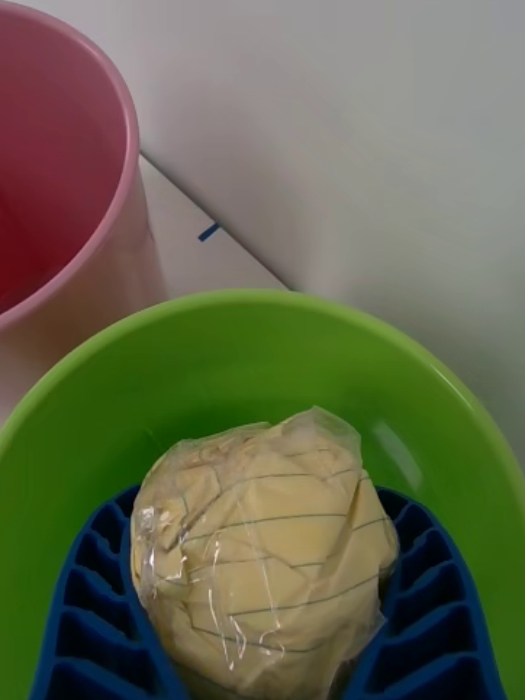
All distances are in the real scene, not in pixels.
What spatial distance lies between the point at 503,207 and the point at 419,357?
0.324 ft

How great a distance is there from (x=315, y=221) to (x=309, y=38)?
0.401 ft

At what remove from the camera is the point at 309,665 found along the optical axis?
0.098m

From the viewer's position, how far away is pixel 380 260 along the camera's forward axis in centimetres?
33.7

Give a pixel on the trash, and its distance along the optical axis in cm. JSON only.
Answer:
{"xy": [260, 560], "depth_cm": 10.2}

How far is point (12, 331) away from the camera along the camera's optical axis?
0.625 feet

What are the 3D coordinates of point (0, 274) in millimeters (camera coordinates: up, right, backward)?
(53, -183, -395)

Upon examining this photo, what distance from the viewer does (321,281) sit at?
410mm

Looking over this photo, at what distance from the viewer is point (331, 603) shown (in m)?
0.100

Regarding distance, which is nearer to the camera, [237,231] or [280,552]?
[280,552]

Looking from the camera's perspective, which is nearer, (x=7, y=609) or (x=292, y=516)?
(x=292, y=516)

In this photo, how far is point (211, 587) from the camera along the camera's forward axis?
0.101 meters

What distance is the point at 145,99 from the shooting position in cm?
42.1

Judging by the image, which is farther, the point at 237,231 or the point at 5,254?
the point at 237,231

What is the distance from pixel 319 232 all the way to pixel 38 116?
179 mm

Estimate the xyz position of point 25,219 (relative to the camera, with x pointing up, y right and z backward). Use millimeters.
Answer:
(85, -155, -366)

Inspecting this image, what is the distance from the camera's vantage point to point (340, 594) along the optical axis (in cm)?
10.1

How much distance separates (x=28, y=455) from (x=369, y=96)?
0.680 feet
